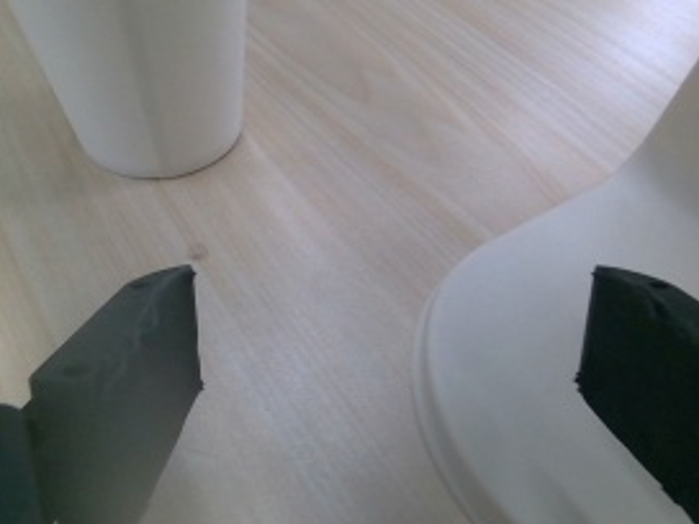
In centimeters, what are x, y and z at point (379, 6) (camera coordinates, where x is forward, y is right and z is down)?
(26.8, 1.4, -12.3)

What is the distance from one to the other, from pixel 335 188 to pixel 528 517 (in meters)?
0.110

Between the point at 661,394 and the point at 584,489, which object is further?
the point at 584,489

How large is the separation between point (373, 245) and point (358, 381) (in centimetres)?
4.6

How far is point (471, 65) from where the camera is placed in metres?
0.241

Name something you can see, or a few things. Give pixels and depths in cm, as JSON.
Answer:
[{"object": "cup", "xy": [137, 62], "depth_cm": 14.2}]

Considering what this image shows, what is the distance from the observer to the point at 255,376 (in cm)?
13.5

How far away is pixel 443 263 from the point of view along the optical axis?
166mm

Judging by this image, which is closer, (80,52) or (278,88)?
(80,52)

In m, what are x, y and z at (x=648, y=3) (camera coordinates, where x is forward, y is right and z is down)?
(0.302, 0.161, -0.139)

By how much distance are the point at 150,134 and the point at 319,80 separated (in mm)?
83

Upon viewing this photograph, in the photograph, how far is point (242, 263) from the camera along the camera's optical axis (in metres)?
0.157

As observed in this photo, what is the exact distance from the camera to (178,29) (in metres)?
0.140

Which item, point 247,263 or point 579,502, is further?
point 247,263

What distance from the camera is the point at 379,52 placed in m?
0.240

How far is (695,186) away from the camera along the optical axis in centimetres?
16.4

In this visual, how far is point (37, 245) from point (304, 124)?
0.317 feet

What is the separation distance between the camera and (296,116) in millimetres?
204
